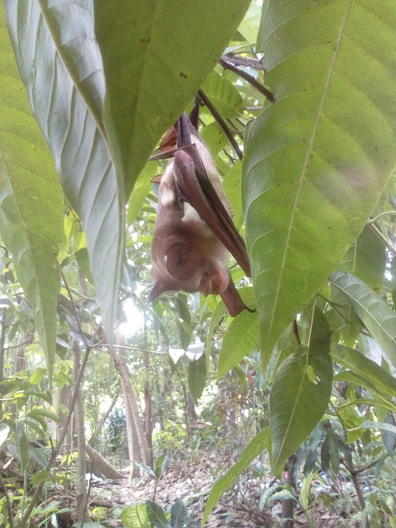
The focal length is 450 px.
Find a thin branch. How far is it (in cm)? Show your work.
Position in the image: (76, 314)
Opposite edges: (62, 272), (88, 348)
Apparent size = √((88 - 62)² + (348 - 272)²) = 80 px
Actual size ≈ 17.2 cm
Depth = focal length × actual size / apparent size = 450 × 17.2 / 80 = 96.8 cm
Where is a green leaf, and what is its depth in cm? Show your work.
Position in the image: (301, 392)
Opposite edges: (274, 473), (324, 316)
Apparent size = √((324 - 274)² + (473 - 316)²) = 165 px
Actual size ≈ 15.8 cm
Depth = focal length × actual size / apparent size = 450 × 15.8 / 165 = 43.1 cm
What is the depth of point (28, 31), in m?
0.27
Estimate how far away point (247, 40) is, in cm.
55.4
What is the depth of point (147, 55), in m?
0.22
